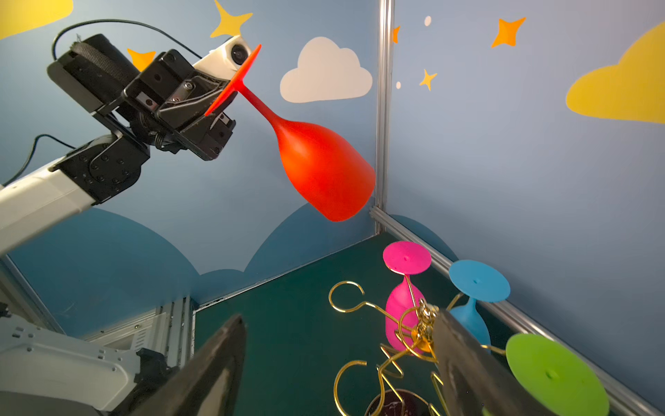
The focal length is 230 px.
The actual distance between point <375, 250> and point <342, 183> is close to 68.4 centimetres.
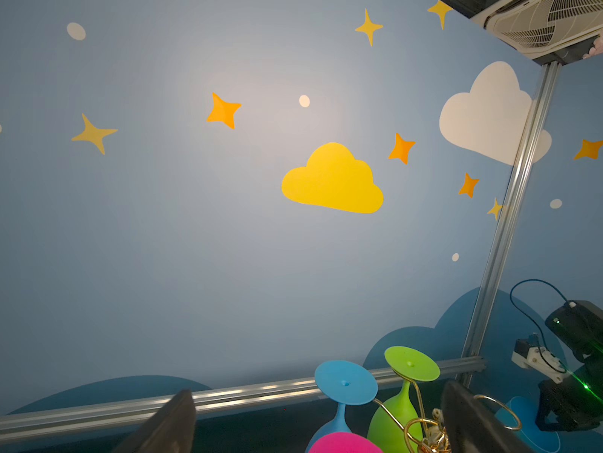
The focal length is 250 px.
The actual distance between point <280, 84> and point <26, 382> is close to 68.0 centimetres.
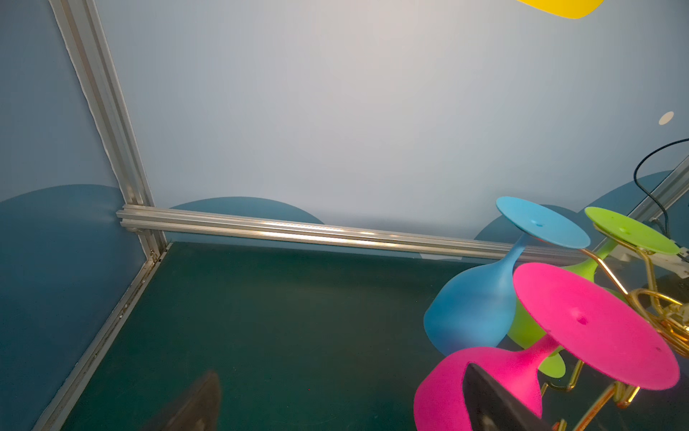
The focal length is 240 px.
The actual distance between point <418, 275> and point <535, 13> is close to 47.5 centimetres.
